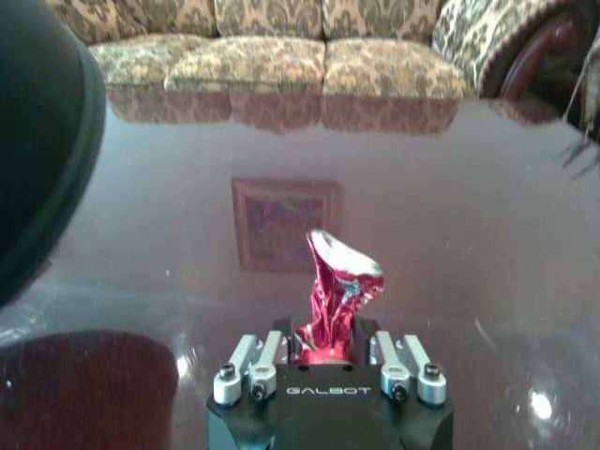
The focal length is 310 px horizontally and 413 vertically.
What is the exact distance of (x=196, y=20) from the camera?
1532 millimetres

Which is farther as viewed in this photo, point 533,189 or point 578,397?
point 533,189

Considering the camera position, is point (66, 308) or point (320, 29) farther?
point (320, 29)

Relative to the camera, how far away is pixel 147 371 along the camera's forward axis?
0.250m

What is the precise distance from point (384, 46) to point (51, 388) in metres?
1.399

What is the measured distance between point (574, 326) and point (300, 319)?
0.254 metres

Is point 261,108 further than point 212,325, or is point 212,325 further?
point 261,108

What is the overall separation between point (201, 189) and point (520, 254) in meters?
0.418

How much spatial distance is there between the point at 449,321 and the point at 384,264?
80 mm

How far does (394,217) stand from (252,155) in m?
0.253

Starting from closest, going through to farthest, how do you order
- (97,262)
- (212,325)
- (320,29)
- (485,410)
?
(485,410)
(212,325)
(97,262)
(320,29)

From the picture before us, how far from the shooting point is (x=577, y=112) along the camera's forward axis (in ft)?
3.309

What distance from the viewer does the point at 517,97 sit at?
103.9cm

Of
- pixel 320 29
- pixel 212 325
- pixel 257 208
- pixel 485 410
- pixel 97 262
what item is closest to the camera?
pixel 485 410

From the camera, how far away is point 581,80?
967 mm

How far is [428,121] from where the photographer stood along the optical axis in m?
0.620

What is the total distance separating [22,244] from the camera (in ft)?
0.574

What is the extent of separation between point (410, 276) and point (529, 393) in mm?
124

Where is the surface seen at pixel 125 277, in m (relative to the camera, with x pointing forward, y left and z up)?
(0.327, 0.191, -0.038)

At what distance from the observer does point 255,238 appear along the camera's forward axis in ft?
1.219

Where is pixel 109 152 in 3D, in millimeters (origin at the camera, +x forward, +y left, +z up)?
(531, 338, 102)

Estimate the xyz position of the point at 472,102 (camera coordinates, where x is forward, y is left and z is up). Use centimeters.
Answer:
(69.2, -38.8, 21.9)

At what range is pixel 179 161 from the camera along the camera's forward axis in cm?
50.8
